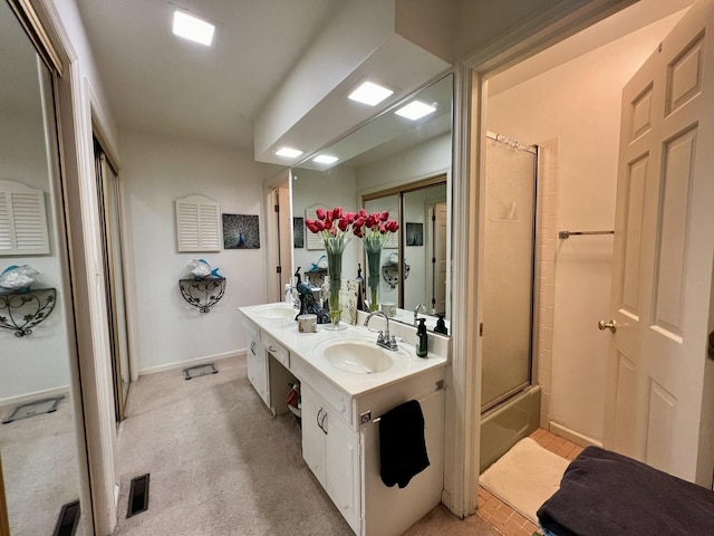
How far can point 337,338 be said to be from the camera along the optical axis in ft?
6.06

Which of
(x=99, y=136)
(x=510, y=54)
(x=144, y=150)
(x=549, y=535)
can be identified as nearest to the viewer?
(x=549, y=535)

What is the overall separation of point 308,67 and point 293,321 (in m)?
1.79

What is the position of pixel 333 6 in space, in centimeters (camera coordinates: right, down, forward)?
(-13, -138, 152)

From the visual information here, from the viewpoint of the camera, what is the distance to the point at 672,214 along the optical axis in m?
1.09

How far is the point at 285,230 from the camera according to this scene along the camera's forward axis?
3836 millimetres

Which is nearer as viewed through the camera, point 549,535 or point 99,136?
point 549,535

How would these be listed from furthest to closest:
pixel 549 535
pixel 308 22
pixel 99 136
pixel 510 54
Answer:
1. pixel 99 136
2. pixel 308 22
3. pixel 510 54
4. pixel 549 535

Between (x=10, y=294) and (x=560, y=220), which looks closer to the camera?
(x=10, y=294)

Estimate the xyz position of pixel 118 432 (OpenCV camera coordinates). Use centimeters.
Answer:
(-184, 127, 222)

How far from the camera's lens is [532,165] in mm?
2086

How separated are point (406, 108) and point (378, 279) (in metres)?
1.12

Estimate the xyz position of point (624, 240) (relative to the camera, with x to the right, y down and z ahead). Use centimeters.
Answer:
(136, -14, 146)

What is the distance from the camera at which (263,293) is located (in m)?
3.91

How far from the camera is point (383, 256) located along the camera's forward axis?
6.84 ft

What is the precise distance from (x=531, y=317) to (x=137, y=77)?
344 cm

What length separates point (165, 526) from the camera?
1.47 metres

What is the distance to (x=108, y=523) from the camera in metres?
1.40

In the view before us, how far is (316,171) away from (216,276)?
1801mm

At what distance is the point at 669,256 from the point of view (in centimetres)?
110

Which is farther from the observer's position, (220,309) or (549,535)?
(220,309)

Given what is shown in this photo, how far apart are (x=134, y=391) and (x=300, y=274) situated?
200 centimetres

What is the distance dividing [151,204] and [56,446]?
2.58m
